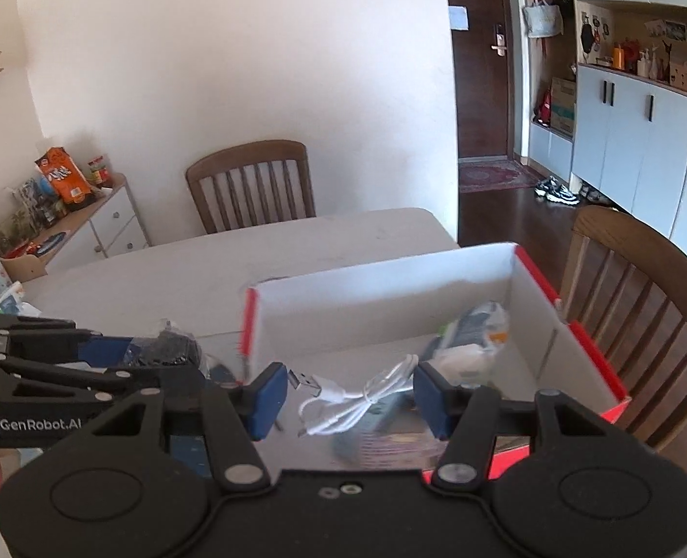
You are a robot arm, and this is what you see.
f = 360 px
| depth at point x=254, y=205 (meters) | 1.32 |
| camera-nearest of point x=194, y=164 and point x=484, y=292 | point x=484, y=292 |
| distance from camera to point x=546, y=250 (meters) | 1.79 |
| camera range to point x=117, y=242 (meters) | 1.13 |
| lens-to-point x=488, y=8 distance (meters) | 2.12 |
| point x=488, y=8 → point x=203, y=195 length (meters) | 2.63 |
| measured depth of point x=203, y=195 (meters) | 1.23 |
